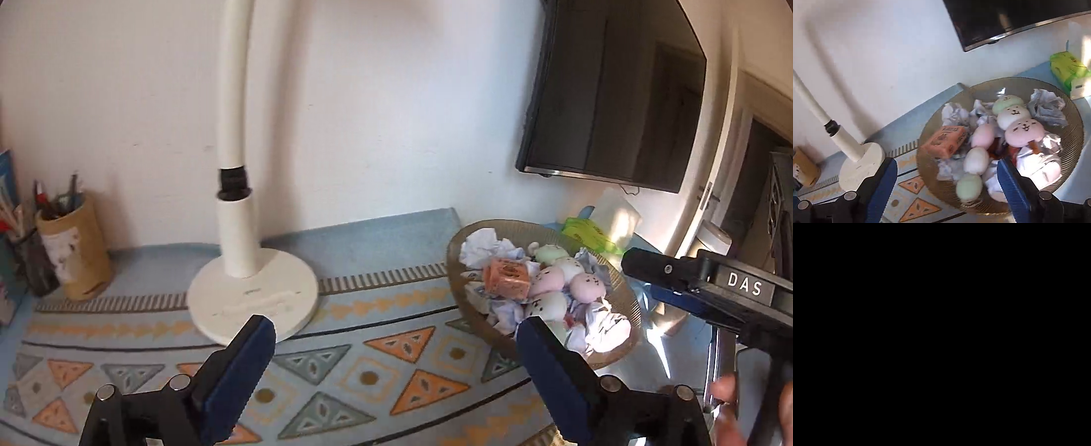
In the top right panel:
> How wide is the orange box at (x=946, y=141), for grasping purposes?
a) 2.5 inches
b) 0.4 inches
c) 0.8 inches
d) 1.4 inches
a
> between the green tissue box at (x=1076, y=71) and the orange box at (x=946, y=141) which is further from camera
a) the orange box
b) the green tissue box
b
